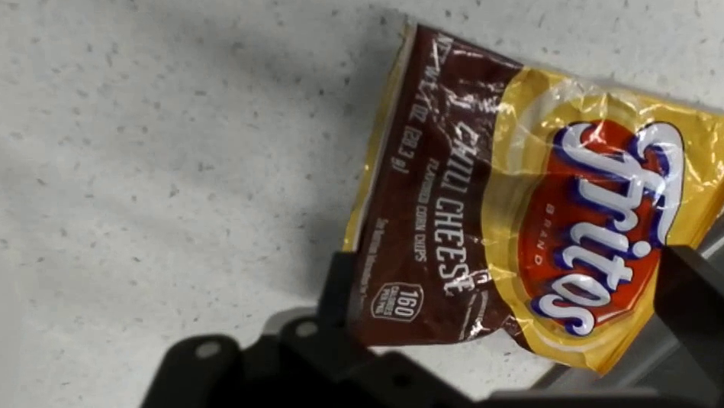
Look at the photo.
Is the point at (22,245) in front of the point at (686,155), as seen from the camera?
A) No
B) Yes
A)
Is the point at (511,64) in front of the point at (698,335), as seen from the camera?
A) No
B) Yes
A)
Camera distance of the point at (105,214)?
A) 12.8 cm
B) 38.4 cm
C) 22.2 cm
C)
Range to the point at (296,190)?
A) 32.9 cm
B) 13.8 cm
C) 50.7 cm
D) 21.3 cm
D)
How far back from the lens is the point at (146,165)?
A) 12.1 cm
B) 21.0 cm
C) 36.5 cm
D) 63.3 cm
B)
